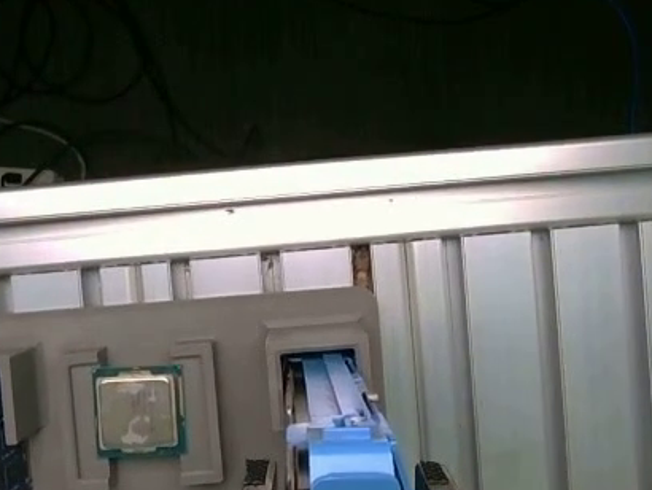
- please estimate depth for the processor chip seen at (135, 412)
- Roughly 259 mm
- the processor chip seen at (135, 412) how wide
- Roughly 36 mm
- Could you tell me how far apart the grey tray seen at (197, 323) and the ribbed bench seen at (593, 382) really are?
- Roughly 178 mm
